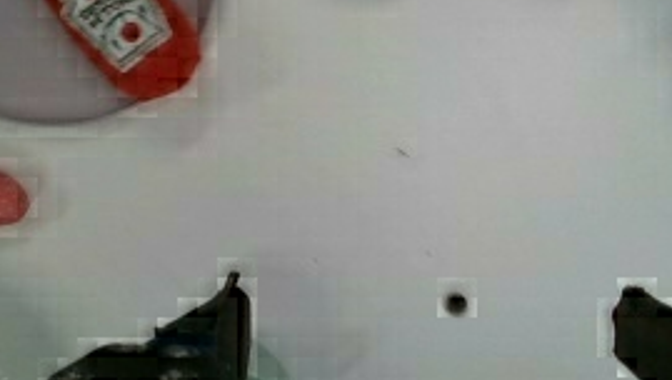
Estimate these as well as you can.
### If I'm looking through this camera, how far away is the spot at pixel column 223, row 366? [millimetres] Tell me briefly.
The spot at pixel column 223, row 366 sits about 119 mm away.

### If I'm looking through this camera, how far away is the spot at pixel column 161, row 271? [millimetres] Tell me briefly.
The spot at pixel column 161, row 271 sits about 536 mm away.

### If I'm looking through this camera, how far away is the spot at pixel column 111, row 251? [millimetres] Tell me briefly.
The spot at pixel column 111, row 251 sits about 535 mm away.

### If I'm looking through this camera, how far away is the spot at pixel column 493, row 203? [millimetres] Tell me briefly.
The spot at pixel column 493, row 203 sits about 554 mm away.

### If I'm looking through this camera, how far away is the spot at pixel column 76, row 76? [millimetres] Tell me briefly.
The spot at pixel column 76, row 76 sits about 494 mm away.

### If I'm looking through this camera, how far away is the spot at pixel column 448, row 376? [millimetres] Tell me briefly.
The spot at pixel column 448, row 376 sits about 540 mm away.

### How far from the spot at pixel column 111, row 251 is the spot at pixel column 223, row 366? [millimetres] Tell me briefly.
Straight line: 440 mm.

